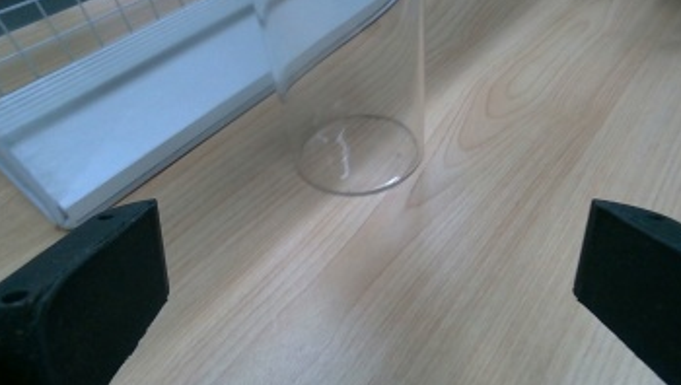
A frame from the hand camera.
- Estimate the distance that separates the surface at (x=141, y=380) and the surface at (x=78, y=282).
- 3.9 inches
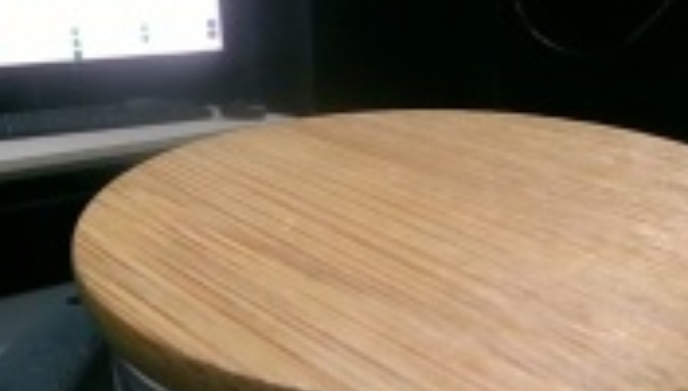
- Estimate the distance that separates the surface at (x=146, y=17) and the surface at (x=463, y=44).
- 26.7 inches
